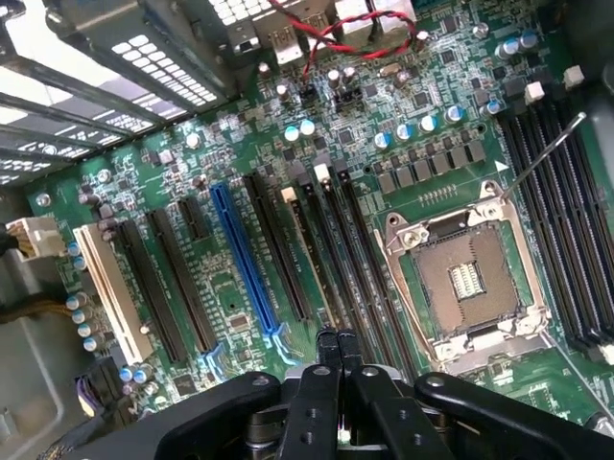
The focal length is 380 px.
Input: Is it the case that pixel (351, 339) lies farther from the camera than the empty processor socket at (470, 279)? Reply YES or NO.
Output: NO
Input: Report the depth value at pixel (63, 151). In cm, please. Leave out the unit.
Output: 20.1
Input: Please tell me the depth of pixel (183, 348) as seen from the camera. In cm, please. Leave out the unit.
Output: 22.9
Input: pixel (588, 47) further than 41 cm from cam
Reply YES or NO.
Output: NO
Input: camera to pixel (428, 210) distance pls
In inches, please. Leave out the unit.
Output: 8.5
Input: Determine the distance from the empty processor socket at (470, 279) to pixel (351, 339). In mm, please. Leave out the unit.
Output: 106
